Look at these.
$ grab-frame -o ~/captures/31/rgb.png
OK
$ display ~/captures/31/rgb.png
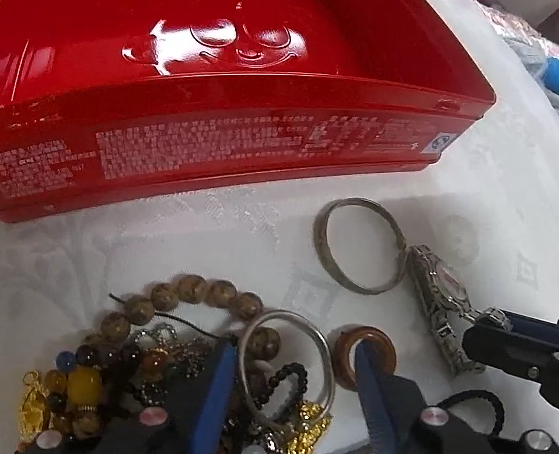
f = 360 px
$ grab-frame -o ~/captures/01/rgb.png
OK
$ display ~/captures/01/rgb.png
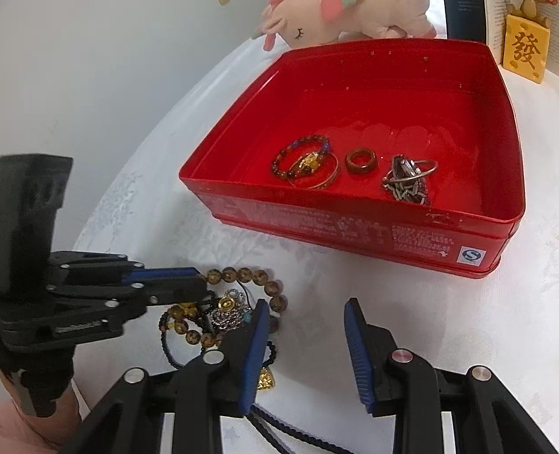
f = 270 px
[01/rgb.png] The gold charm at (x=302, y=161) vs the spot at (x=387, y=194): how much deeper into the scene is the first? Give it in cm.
about 5.1 cm
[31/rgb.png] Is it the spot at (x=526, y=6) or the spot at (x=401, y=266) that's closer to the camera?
the spot at (x=401, y=266)
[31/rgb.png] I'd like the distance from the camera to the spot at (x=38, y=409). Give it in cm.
about 9.4 cm
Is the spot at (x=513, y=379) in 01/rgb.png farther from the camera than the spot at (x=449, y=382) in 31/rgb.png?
no
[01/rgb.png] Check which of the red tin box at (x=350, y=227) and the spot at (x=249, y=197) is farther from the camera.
the spot at (x=249, y=197)
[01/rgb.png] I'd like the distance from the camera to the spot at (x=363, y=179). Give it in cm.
about 21.9 cm
